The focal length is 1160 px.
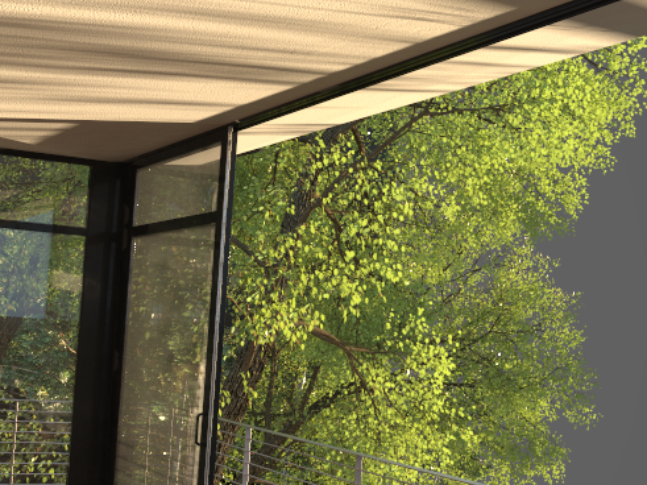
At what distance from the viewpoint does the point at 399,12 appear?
3516mm

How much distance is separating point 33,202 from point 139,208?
27.9 inches

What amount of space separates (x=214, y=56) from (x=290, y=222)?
8.62 meters

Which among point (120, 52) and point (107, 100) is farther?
point (107, 100)

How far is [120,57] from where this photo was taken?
3.91 metres

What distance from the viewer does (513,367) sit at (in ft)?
59.5

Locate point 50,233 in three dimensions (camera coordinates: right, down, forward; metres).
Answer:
(-1.76, -0.05, 7.50)

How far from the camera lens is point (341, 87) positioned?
4930mm

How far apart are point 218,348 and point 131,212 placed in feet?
5.72

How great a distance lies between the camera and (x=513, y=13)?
3670mm

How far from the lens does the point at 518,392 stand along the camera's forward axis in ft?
55.0

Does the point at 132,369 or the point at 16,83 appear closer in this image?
the point at 16,83

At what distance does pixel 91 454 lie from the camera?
7.55 m

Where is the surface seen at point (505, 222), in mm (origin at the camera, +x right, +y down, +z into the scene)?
(2695, -300, 17320)

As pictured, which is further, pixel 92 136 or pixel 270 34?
pixel 92 136

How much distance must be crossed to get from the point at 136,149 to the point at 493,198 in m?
10.7

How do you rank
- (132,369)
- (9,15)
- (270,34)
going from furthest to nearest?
(132,369), (270,34), (9,15)

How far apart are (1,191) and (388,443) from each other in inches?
245

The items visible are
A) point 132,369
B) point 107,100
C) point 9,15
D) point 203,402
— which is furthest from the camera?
point 132,369

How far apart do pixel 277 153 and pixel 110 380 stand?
326 inches

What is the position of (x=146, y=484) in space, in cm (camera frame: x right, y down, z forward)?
(-103, 141, 672)

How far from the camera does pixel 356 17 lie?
11.6ft

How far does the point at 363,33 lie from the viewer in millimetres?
3813
